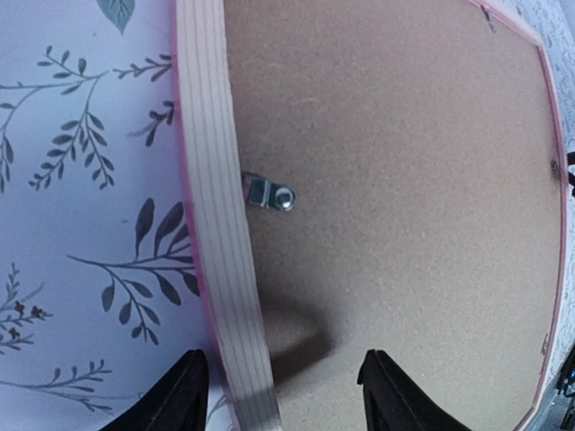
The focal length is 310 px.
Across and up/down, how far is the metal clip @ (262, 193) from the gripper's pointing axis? left: 0.3in; up: 2.0in
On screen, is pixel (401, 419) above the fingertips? no
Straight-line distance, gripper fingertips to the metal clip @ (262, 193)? around 2.3in
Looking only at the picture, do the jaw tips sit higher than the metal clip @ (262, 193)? no
